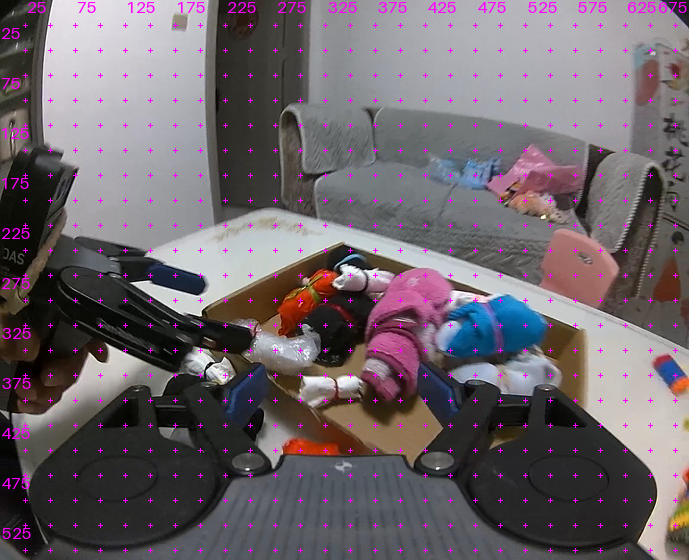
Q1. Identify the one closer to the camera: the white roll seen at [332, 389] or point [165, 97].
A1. the white roll seen at [332, 389]

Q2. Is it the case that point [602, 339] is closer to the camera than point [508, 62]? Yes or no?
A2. yes

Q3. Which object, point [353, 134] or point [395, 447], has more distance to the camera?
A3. point [353, 134]

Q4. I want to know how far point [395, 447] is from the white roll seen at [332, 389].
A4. about 6.6 cm

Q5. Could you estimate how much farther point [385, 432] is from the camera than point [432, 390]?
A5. about 11.8 cm

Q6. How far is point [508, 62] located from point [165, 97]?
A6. about 165.6 cm

